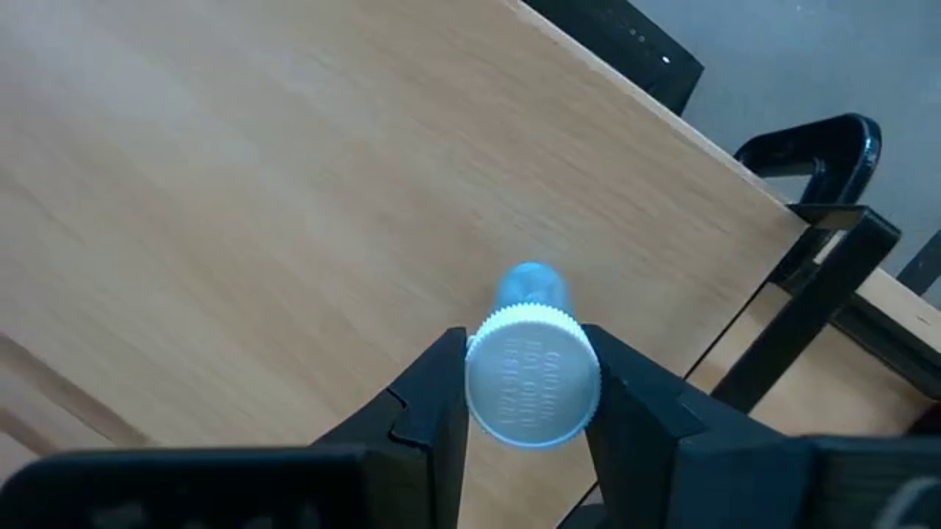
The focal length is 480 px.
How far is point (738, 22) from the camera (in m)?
1.03
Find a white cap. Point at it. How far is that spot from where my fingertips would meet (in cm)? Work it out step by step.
Where the fingertips would meet: pixel (526, 345), depth ≈ 10.9 cm
White cap: pixel (531, 373), depth ≈ 8.5 cm
Forward = object depth - fingertip depth = 8.5 - 10.9 = -2.4 cm
Right of the fingertips ≈ -0.1 cm
Down from the fingertips ≈ 0.1 cm
Distance = √(forward² + right² + down²) = √((-2.4)² + (-0.1)² + 0.1²) = 2.4 cm
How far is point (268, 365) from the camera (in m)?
0.17
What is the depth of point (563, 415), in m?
0.09
